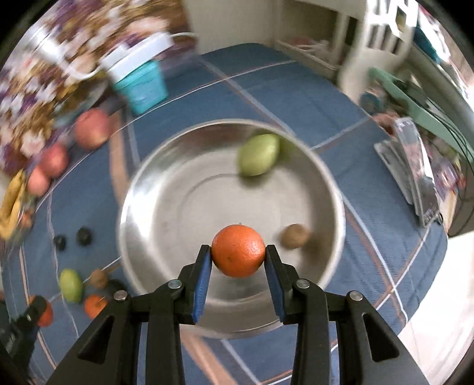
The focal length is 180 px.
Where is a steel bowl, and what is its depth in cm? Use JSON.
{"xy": [139, 190], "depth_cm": 19.0}
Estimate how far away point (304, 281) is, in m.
0.08
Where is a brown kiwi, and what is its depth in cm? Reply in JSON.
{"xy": [296, 235], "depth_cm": 16.5}
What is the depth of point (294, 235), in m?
0.17
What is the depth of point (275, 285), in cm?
8.4
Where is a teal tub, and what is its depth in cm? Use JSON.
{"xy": [140, 82], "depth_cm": 22.1}
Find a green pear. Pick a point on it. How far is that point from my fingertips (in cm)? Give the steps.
Where the fingertips would meet: at (237, 253), depth ≈ 12.9 cm
Green pear: at (259, 159), depth ≈ 18.5 cm
Forward = object depth − fingertip depth = 18.5 − 12.9 = 5.6 cm
Right of the fingertips ≈ 2.3 cm
Down from the fingertips ≈ -8.2 cm
Straight-line distance = √(forward² + right² + down²) = √(5.6² + 2.3² + (-8.2)²) = 10.2 cm
